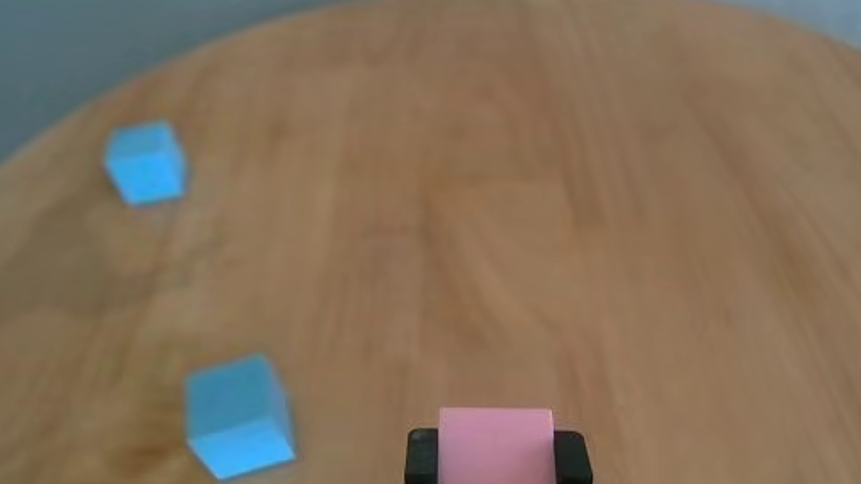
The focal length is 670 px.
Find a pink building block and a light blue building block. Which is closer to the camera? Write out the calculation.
Pink building block: at (495, 476), depth ≈ 16.2 cm
Light blue building block: at (240, 413), depth ≈ 23.7 cm
Compare the depths: 16.2 < 23.7
Closer to the camera: pink building block
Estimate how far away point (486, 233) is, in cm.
33.1
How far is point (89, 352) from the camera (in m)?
0.303
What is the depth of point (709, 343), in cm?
27.4
